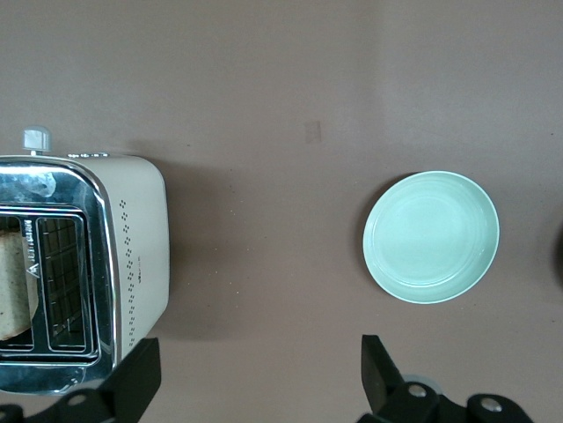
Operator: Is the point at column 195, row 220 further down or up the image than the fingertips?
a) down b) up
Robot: b) up
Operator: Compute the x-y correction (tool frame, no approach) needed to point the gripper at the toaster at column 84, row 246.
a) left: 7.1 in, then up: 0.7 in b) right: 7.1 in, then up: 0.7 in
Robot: a) left: 7.1 in, then up: 0.7 in
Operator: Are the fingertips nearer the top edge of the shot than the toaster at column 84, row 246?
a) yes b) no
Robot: b) no
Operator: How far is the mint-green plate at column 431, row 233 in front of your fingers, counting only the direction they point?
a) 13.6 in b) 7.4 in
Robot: a) 13.6 in
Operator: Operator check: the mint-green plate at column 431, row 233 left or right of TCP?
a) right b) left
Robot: a) right
